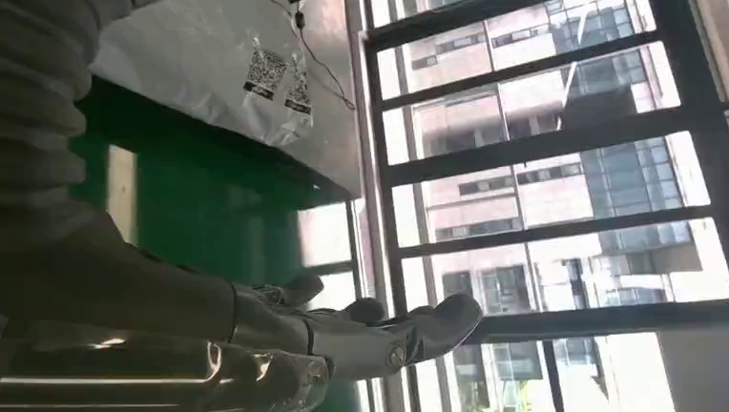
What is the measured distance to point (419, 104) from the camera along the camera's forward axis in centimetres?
324.3

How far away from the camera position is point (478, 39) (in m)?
3.174

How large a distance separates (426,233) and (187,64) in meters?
2.811

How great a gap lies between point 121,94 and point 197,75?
85mm

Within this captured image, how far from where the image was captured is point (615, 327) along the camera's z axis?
97.79 inches

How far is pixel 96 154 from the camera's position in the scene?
1.214 ft

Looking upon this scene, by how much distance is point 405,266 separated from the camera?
3087 millimetres

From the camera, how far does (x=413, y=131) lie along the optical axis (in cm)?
326.4

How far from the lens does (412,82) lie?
3.335 m

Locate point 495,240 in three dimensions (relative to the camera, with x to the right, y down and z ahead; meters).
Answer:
(0.923, 0.244, 2.899)

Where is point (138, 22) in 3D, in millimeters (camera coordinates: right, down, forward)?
(-183, -149, 332)

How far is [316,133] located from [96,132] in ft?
1.198

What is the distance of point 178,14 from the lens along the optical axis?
14.58 inches

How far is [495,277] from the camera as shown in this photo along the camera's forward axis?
290.1 centimetres

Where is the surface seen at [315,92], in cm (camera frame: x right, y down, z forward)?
(-8.5, -19.8, 71.5)
